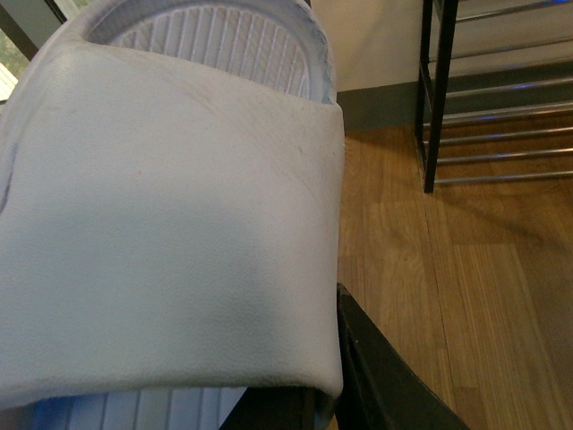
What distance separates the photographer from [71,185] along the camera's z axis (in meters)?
0.066

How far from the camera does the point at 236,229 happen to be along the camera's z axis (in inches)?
2.55

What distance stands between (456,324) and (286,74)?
0.570 metres

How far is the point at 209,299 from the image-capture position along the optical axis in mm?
61

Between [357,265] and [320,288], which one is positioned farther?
[357,265]

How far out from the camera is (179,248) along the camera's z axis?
0.062 metres

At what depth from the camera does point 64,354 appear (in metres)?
0.059

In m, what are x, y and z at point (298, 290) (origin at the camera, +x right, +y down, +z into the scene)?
(0.002, 0.013, 0.068)

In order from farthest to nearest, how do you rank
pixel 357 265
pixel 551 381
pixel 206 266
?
pixel 357 265, pixel 551 381, pixel 206 266

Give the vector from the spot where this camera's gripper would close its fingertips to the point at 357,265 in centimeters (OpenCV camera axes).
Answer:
(12.4, 6.4, 56.3)

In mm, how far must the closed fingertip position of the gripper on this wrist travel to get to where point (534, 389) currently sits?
571

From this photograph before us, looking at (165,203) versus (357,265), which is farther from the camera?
(357,265)

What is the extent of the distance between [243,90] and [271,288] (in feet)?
0.139

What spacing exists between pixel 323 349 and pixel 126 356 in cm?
3.5

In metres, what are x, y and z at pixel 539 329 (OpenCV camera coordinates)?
(0.385, 0.167, 0.538)

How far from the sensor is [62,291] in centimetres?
6.2

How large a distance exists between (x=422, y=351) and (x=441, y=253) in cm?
17.7

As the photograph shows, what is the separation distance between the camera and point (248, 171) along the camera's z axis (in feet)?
0.227

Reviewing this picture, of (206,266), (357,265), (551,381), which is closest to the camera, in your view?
(206,266)

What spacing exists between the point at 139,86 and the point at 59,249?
3.6 centimetres

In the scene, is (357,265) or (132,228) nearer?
(132,228)

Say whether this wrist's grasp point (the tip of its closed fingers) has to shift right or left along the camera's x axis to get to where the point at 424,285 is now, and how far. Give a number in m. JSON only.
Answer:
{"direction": "right", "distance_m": 0.230}

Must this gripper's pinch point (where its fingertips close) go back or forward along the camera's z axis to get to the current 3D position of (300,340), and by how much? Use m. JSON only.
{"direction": "back", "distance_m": 0.037}

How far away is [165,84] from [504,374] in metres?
0.619

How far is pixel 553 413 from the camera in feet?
1.588

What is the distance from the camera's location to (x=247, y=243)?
0.211 ft

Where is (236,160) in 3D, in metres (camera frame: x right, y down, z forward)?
(-0.010, -0.011, 0.069)
